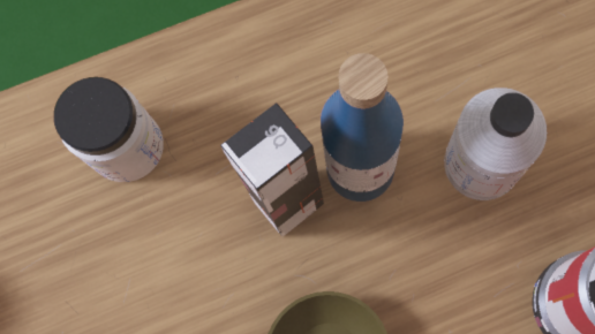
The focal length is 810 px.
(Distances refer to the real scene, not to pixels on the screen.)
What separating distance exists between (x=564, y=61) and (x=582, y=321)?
27.5cm

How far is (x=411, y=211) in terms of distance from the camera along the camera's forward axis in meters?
0.706

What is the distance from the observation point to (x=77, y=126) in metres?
0.641

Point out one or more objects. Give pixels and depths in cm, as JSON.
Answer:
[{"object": "box", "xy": [277, 168], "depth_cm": 52.8}, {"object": "bottle", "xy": [361, 130], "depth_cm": 54.7}]

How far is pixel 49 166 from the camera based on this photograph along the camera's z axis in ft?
2.424

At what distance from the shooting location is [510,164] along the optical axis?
1.972ft

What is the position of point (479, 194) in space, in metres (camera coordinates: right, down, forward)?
(0.155, 0.023, 0.683)

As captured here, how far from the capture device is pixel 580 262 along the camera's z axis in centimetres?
55.9

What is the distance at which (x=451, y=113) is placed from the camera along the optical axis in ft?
2.381

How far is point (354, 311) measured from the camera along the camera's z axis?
2.200 ft

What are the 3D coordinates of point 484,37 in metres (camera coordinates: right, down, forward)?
(0.173, -0.120, 0.741)

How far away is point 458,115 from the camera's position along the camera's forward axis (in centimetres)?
72.5
